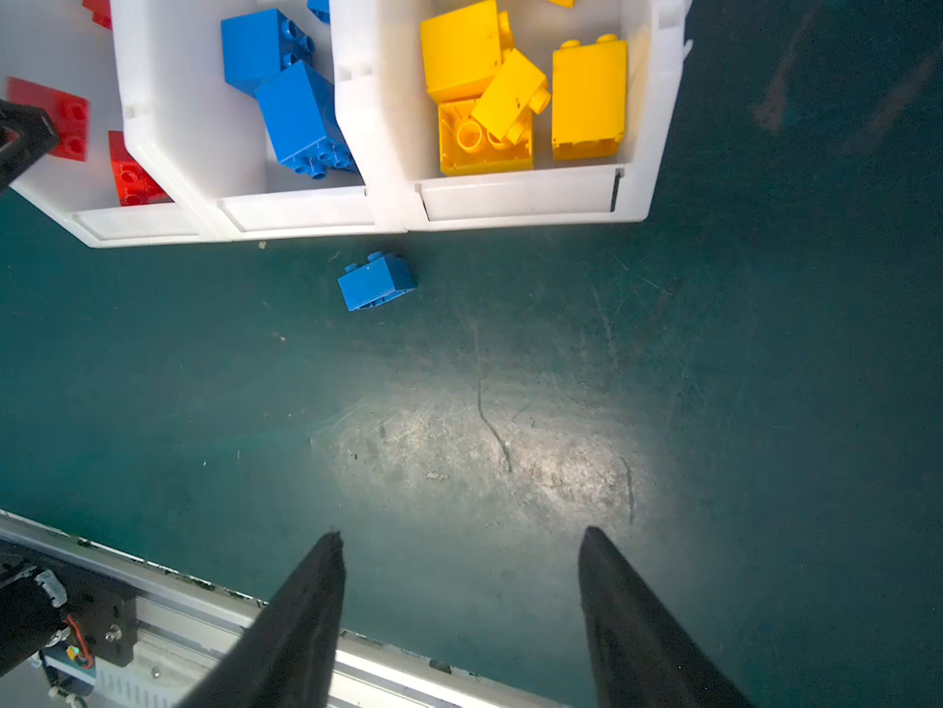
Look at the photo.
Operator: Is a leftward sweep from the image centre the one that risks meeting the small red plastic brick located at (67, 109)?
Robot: yes
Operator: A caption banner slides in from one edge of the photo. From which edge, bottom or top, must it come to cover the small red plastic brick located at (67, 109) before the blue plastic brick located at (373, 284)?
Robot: top
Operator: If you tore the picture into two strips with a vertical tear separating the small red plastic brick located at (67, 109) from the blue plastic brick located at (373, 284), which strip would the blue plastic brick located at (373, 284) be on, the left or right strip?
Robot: right
